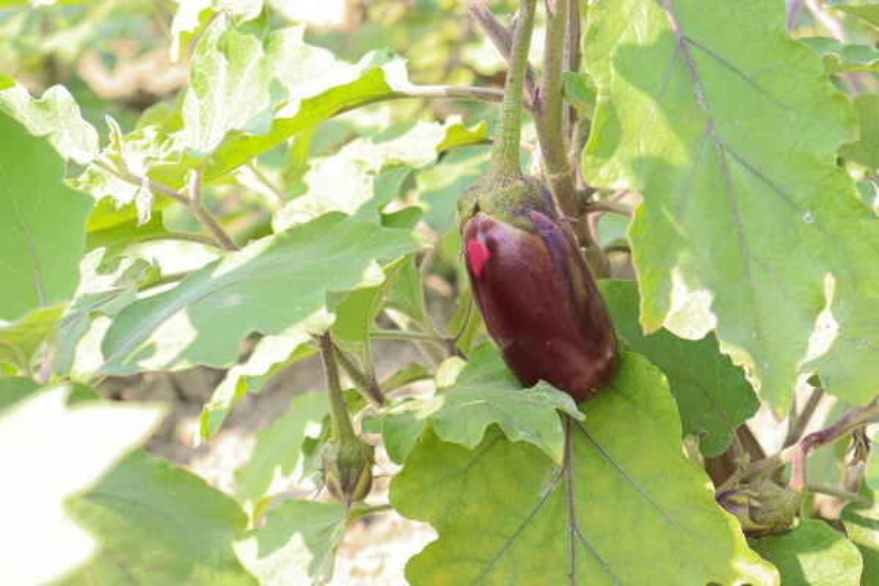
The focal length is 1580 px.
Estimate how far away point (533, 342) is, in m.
0.689
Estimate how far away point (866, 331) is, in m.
0.685
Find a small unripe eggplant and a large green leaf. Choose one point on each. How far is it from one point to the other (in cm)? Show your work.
Small unripe eggplant: at (541, 301), depth ≈ 67.9 cm
Large green leaf: at (249, 296), depth ≈ 61.2 cm
Offset in the image plane ≈ 11.8 cm
Depth offset = 67.9 - 61.2 = 6.7 cm
Total distance = sqrt(offset in the image plane^2 + depth offset^2) = sqrt(11.8^2 + 6.7^2) = 13.6 cm
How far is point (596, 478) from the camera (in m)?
0.706
